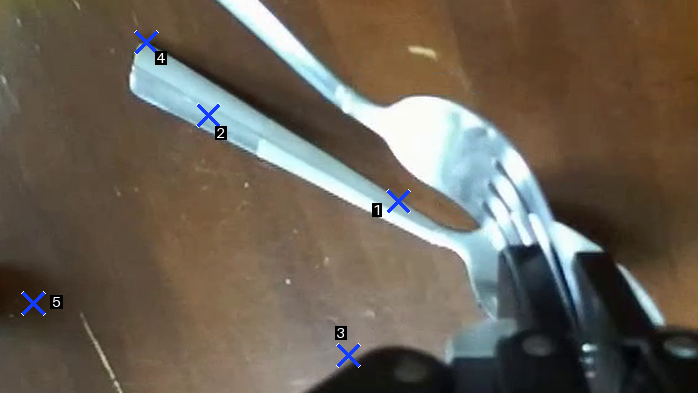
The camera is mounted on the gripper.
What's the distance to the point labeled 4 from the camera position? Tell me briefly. The depth is 254 millimeters.
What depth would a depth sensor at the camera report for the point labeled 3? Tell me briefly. About 265 millimeters from the camera.
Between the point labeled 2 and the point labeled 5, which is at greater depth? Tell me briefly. Farther: the point labeled 5
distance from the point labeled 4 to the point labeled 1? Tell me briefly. About 84 millimeters, straight-line.
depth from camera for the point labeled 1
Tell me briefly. Roughly 238 millimeters from the viewpoint.
